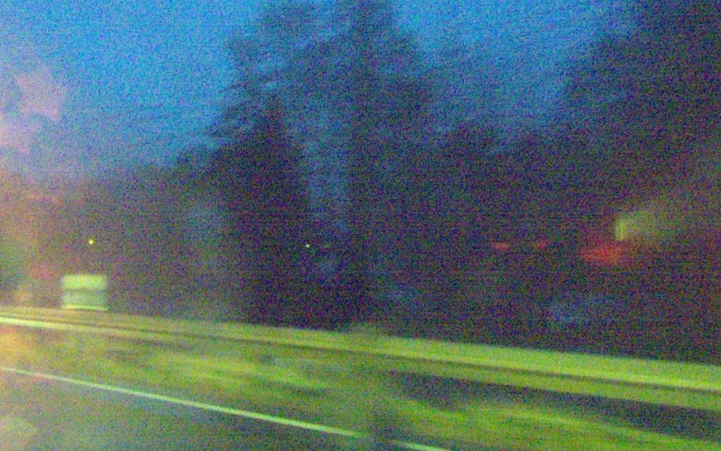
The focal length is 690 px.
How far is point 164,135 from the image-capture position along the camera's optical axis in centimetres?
239

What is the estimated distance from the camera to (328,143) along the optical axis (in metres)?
49.8

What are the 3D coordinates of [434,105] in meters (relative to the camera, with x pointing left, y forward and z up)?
(-3.11, 31.13, 5.07)

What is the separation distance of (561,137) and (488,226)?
26.5 feet

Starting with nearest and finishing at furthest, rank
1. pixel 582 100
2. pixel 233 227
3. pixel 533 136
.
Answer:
pixel 533 136, pixel 582 100, pixel 233 227

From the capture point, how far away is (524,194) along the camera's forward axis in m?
36.1

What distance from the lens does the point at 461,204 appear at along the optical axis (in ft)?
98.4

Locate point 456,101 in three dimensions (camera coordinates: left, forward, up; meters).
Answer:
(-3.96, 30.67, 5.13)

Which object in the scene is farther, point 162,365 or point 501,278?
point 162,365

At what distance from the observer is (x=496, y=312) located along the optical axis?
30.5 meters

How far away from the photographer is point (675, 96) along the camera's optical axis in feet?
89.3

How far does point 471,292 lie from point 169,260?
140ft

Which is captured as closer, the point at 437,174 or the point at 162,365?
the point at 437,174

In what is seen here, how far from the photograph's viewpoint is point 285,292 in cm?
5316

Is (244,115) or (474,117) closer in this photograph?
(474,117)

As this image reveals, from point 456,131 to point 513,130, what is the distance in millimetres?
6276

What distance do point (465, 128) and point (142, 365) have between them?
23.4 meters

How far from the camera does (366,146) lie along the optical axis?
48.1 m

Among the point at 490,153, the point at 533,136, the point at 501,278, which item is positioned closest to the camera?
the point at 490,153

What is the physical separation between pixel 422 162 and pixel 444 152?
3.68 m

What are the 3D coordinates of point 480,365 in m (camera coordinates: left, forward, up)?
(-4.80, 29.31, -5.56)

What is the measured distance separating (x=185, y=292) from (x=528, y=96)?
35.3 m

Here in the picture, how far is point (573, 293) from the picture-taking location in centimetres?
3784
